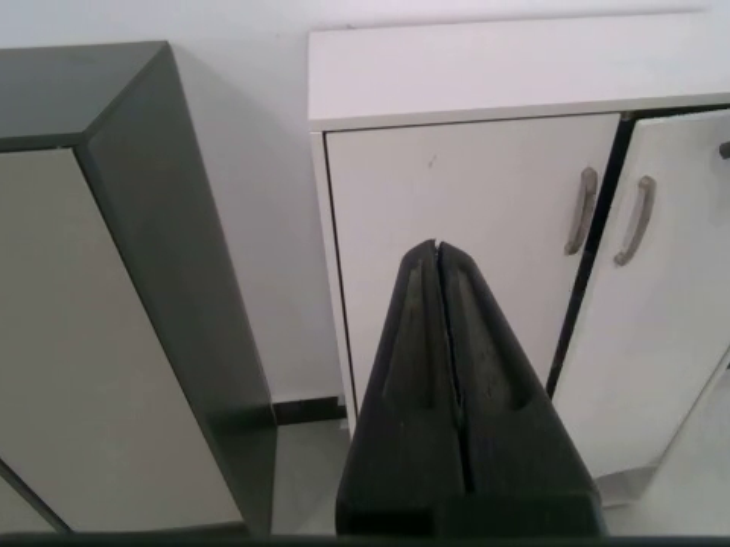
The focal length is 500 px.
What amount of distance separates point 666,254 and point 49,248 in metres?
0.672

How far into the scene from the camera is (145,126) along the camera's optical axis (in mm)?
545

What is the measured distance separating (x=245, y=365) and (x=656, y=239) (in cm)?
70.0

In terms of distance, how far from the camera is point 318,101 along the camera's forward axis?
0.476 meters

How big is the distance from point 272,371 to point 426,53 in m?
0.757

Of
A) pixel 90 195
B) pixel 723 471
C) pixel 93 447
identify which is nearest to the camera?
pixel 90 195

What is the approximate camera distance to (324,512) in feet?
3.389

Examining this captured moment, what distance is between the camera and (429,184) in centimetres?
50.2

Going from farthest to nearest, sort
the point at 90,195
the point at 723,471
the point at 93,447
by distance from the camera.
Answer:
the point at 723,471 → the point at 93,447 → the point at 90,195

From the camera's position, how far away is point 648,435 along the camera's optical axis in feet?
2.853

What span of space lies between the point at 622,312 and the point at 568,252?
161mm

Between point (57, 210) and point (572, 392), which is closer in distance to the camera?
point (57, 210)

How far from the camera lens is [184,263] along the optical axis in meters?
0.640

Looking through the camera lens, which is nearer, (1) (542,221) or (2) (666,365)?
(1) (542,221)

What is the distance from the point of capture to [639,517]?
3.127ft

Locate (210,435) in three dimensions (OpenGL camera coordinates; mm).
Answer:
(-215, -227, -707)

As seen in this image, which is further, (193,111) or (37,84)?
(193,111)

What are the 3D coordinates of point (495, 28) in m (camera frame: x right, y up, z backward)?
(0.165, 0.311, -0.621)

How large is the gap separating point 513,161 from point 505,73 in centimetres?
9.8

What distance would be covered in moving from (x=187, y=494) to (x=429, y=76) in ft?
2.358

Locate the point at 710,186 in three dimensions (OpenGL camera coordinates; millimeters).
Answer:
(382, 97, -521)

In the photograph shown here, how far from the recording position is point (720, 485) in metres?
0.987

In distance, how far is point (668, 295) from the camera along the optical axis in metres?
0.633
